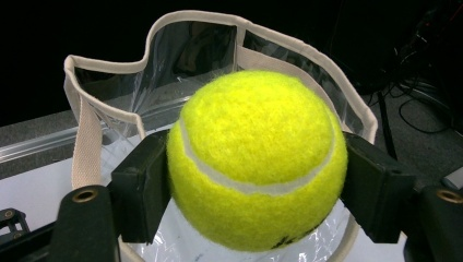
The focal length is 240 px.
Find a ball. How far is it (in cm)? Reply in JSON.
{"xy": [257, 158], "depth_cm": 6.6}
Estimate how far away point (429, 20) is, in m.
1.340
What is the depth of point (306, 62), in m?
0.245
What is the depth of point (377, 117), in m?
1.401
